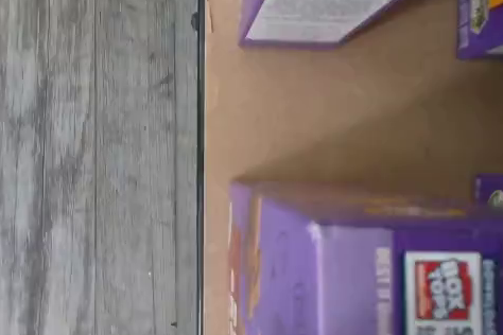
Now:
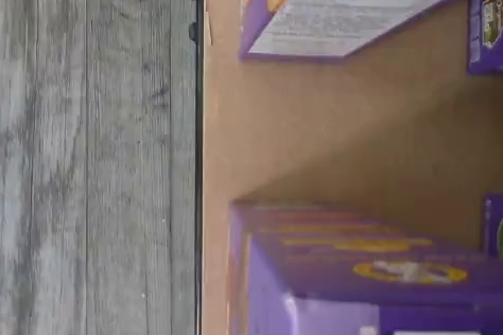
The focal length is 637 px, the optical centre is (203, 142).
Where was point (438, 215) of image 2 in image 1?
[429, 194]
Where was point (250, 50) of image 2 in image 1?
[248, 36]
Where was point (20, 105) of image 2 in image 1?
[32, 93]
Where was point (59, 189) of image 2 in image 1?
[70, 172]
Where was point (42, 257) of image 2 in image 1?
[53, 236]
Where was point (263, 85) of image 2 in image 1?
[261, 70]
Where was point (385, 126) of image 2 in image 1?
[378, 110]
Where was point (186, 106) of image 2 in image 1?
[190, 94]
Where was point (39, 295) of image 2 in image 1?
[50, 273]
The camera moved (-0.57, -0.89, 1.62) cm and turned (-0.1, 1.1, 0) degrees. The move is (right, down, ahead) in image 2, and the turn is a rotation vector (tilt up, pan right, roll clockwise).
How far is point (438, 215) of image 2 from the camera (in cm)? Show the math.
Match in image 1: (429, 194)
Lens distortion: small
Corrected for the turn = (429, 194) rotated by (0.1, -1.1, 0) degrees = (415, 193)
Shift in x = 415 - 438 = -23 px
Pixels from centre = 415 - 203 = 212 px
Depth = (focal length * move right - pixels from centre * move ahead) / shift = (637 * (-0.57) - 212 * 1.62) / (-23) = (-363.09 - 343.44) / (-23) = -706.53 / (-23) = 30.7 cm
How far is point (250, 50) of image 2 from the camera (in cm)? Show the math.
Match in image 1: (248, 36)
Lens distortion: small
Corrected for the turn = (248, 36) rotated by (0.1, -1.1, 0) degrees = (236, 35)
Shift in y = 35 - 50 = -15 px
Pixels from centre = 35 - 142 = -107 px
Depth = (focal length * move down - pixels from centre * move ahead) / shift = (637 * (-0.89) - (-107) * 1.62) / (-15) = (-566.93 - (-173.34)) / (-15) = -393.59 / (-15) = 26.2 cm
